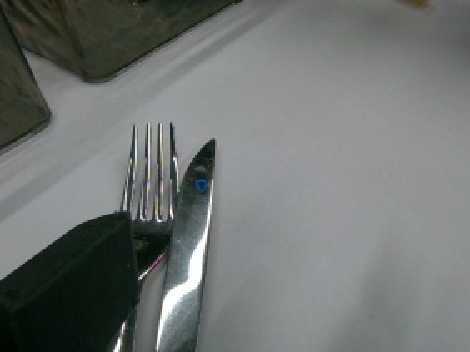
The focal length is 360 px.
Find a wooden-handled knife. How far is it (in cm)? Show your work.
Position in the image: (190, 242)
Endpoints: (167, 267), (203, 271)
Apparent size = √((203 − 167)² + (271 − 267)²) = 36 px
Actual size ≈ 1.3 cm
Depth = focal length × actual size / apparent size = 360 × 1.3 / 36 = 13.0 cm
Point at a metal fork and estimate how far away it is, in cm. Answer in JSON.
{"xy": [149, 177], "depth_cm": 16.4}
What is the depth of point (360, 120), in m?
0.204
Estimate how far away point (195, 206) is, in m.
0.151
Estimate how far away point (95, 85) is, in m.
0.200
